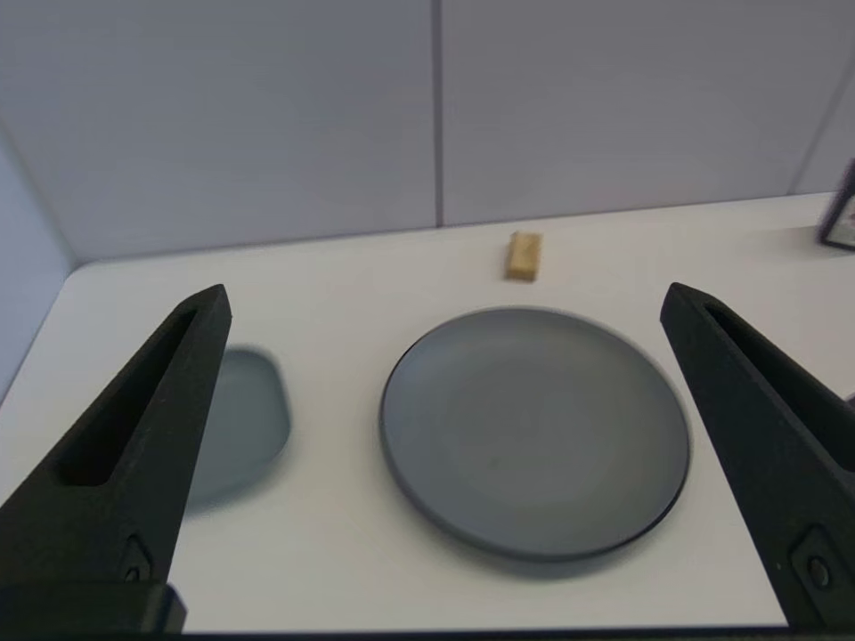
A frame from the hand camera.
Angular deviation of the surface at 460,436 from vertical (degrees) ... 87
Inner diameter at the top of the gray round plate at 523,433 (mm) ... 204
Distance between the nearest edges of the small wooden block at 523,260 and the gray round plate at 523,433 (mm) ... 65
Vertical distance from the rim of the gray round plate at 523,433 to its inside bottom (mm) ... 15
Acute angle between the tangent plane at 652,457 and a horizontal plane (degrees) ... 18
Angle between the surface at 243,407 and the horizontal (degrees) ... 4
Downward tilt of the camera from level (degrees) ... 44
